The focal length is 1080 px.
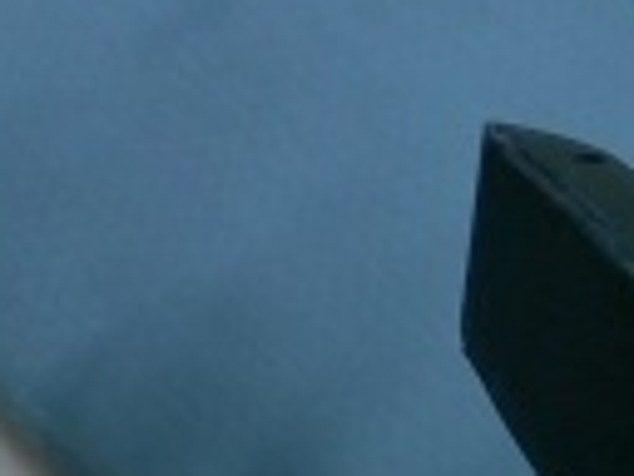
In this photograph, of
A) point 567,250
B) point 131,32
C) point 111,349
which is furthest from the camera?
point 131,32

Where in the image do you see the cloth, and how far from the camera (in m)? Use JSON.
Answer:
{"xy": [260, 17], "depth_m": 0.168}

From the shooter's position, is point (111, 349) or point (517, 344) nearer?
point (517, 344)

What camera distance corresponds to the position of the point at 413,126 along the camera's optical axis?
0.542 feet

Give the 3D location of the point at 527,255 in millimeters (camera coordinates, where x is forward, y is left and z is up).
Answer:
(94, -17, -1)

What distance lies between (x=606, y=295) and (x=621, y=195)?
0.01m

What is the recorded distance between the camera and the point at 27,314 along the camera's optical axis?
0.463 feet

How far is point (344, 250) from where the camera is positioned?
154 mm

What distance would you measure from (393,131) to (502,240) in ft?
0.22

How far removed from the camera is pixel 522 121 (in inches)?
6.66

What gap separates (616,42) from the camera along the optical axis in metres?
0.18

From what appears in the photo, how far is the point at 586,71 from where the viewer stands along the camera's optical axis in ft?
0.58

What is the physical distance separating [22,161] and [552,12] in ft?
0.29

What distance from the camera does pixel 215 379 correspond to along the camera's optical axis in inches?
5.63

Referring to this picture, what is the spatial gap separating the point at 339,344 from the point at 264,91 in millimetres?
40

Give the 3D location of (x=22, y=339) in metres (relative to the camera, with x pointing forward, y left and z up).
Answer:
(0.139, 0.039, -0.014)

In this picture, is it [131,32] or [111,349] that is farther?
[131,32]

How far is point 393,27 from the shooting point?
0.17m
